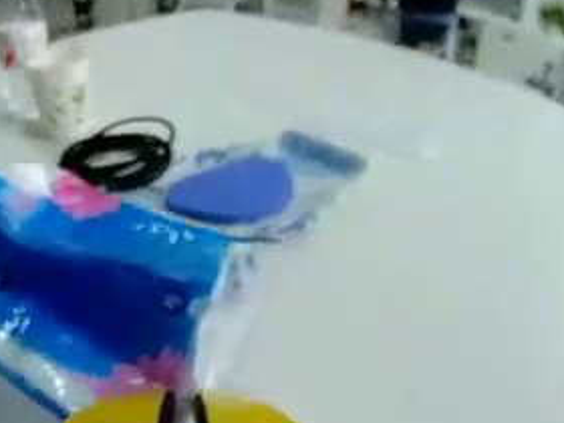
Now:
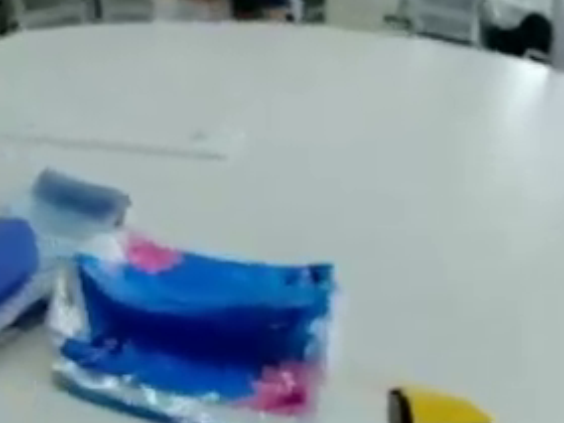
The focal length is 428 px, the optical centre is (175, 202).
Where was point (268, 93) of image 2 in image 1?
[447, 119]
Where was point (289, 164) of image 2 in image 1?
[467, 175]
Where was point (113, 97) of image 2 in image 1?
[321, 88]
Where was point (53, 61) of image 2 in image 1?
[252, 43]
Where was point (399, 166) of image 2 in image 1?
[543, 200]
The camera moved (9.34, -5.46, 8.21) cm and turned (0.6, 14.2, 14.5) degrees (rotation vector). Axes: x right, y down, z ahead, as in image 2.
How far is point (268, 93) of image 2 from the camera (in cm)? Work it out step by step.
Same point in image 1: (447, 119)
Lens distortion: too large to triangulate
Estimated depth ~ 49.1 cm
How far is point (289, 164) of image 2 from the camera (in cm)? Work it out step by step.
Same point in image 1: (467, 175)
Lens distortion: too large to triangulate
Estimated depth ~ 35.1 cm
